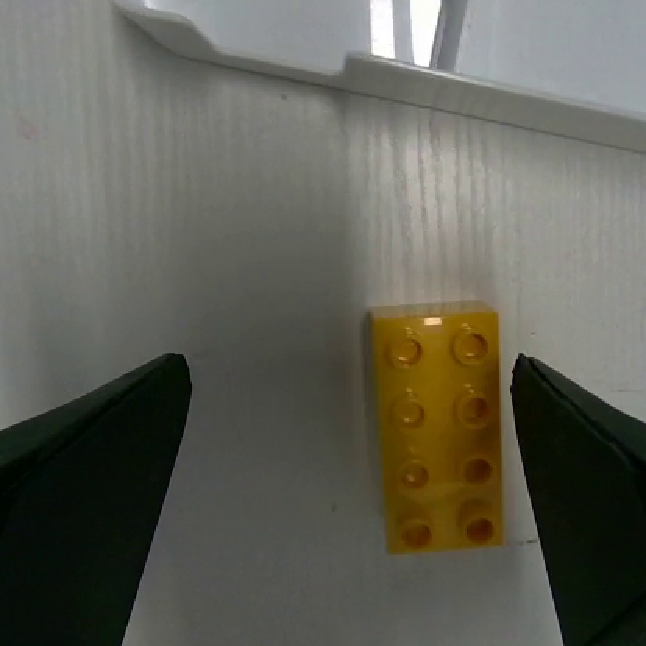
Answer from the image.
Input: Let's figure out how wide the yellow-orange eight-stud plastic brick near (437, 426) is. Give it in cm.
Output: Around 3.1 centimetres across.
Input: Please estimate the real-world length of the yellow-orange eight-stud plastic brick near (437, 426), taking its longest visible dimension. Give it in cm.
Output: I make the yellow-orange eight-stud plastic brick near (437, 426) about 6.4 centimetres.
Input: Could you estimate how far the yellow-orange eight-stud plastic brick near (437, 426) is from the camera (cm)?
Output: Approximately 15.5 centimetres.
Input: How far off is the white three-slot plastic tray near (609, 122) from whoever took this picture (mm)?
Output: 139 millimetres, roughly.
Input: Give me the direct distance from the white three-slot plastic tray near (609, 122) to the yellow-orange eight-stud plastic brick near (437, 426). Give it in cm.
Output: Looks like 8.3 centimetres.
